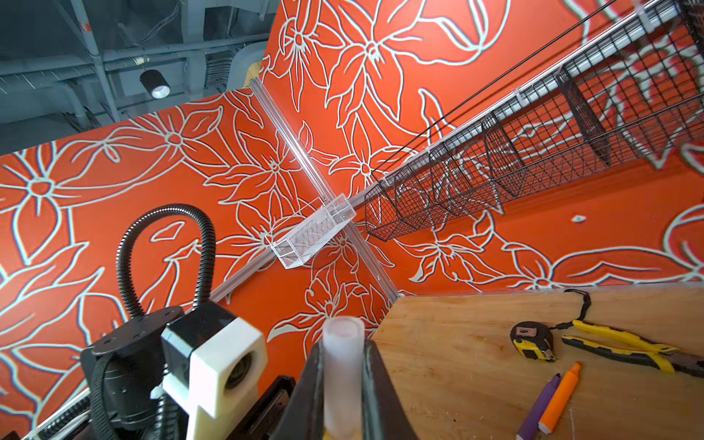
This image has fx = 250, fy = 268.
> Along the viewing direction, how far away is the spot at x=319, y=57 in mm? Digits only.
685
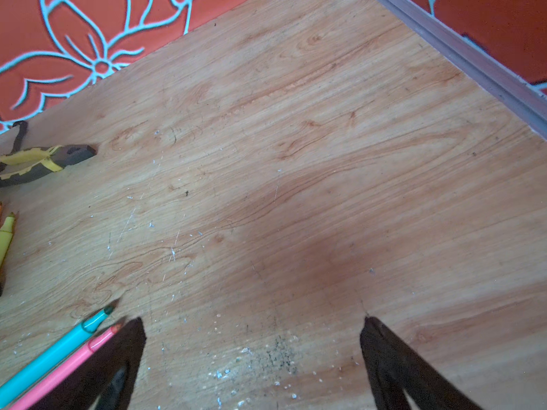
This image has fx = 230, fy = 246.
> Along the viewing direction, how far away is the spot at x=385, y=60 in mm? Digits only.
249
